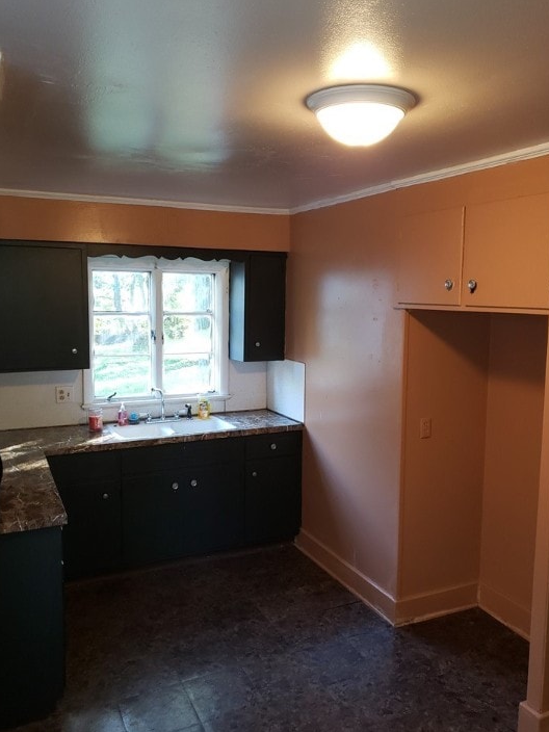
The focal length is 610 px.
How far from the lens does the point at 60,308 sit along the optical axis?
3832 millimetres

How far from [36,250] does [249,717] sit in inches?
111

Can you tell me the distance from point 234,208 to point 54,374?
1649mm

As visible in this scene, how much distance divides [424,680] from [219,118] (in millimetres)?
2673

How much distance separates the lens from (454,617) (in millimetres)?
3533

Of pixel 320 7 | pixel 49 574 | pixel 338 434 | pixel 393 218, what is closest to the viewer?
pixel 320 7

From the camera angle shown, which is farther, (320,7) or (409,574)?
(409,574)

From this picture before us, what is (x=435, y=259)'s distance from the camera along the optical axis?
3.00m

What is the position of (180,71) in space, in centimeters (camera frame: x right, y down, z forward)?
(-26, -80, 166)

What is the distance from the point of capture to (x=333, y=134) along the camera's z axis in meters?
1.94

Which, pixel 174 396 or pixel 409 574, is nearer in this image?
pixel 409 574

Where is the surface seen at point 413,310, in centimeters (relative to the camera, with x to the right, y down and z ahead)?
(74, -30, 327)

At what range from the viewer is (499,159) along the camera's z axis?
2.63 metres

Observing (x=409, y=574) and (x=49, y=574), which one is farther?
(x=409, y=574)

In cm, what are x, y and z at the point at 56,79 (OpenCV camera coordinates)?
(-62, -81, 173)

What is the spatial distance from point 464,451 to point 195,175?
6.99 feet

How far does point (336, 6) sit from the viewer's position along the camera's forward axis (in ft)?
4.19

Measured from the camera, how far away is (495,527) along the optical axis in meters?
3.56

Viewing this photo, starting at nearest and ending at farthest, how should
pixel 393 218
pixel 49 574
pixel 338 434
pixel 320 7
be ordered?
pixel 320 7 → pixel 49 574 → pixel 393 218 → pixel 338 434

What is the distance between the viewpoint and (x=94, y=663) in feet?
10.1

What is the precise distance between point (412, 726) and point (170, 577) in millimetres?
1826

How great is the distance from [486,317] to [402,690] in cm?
198

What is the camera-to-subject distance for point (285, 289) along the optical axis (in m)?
4.46
